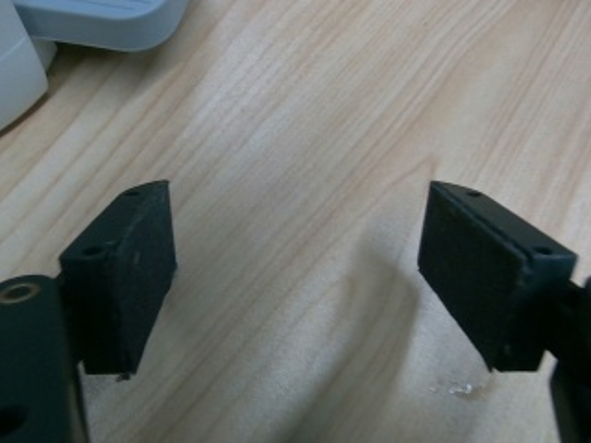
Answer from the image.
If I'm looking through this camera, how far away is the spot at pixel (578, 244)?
12.5 centimetres from the camera.
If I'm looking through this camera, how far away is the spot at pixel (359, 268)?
11.1 centimetres from the camera.
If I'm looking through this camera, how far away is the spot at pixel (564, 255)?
6.8 centimetres from the camera.
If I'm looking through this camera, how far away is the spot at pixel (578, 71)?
15.7 centimetres from the camera.
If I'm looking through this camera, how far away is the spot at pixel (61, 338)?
5.4 centimetres from the camera.
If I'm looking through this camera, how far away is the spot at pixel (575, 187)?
13.4 centimetres from the camera.
